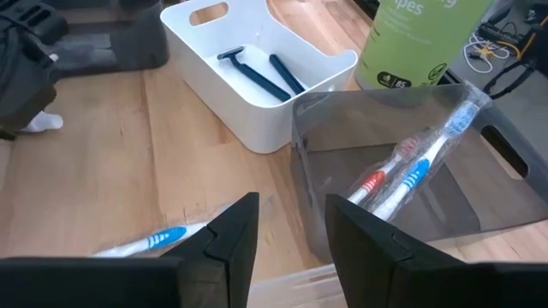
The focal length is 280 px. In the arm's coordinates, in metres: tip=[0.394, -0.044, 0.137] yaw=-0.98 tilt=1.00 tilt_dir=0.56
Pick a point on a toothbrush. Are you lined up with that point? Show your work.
Toothbrush: at (463, 115)
Spot straight below the gripper: (275, 284)
Error right in the picture ≈ 0.174 m
Error up in the picture ≈ 0.135 m
Picture right, in the arm's axes = (cos(yaw), sin(yaw)) = (cos(-0.98), sin(-0.98)) = (0.557, -0.830)
Picture up, in the arm's axes = (-sin(yaw), cos(yaw)) = (0.830, 0.557)
Move = error right · picture right + error up · picture up = 0.174 · (0.557, -0.830) + 0.135 · (0.830, 0.557) = (0.209, -0.069) m
Target = tip + move = (0.394, -0.044) + (0.209, -0.069) = (0.603, -0.113) m
Distance to move = √(0.209² + (-0.069)²) = 0.220 m
Lined up (within 0.02 m)? 0.220 ≥ 0.02, so no
